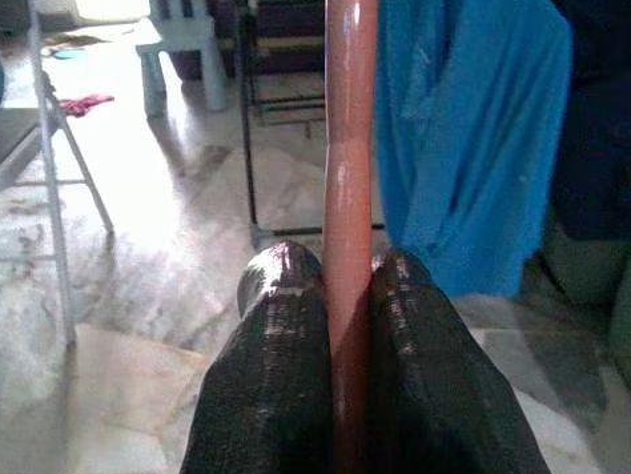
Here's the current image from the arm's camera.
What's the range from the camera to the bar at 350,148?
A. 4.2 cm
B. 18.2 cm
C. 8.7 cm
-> C
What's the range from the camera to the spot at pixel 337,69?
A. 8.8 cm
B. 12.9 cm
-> A
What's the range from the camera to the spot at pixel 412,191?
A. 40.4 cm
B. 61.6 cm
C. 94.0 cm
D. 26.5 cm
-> C
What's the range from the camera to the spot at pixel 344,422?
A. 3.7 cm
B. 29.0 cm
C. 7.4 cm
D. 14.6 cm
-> C
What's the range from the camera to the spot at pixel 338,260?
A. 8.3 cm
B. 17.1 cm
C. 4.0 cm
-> A
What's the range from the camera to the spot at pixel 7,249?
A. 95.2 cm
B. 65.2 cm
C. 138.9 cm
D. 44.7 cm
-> C
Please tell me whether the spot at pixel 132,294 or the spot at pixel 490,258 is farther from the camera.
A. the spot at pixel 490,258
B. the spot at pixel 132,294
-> B
